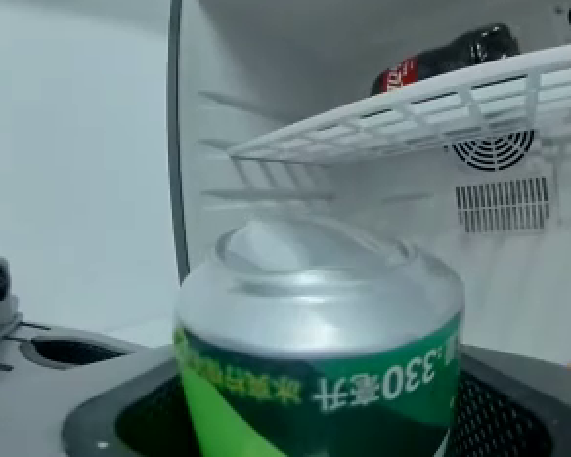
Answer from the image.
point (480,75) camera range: 10.3 centimetres.
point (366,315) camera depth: 6.7 centimetres.
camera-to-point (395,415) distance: 6.4 centimetres.
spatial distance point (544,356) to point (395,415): 28.3 centimetres.
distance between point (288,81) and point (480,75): 21.9 centimetres.
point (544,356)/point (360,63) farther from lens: Point (360,63).
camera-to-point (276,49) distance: 27.4 centimetres.
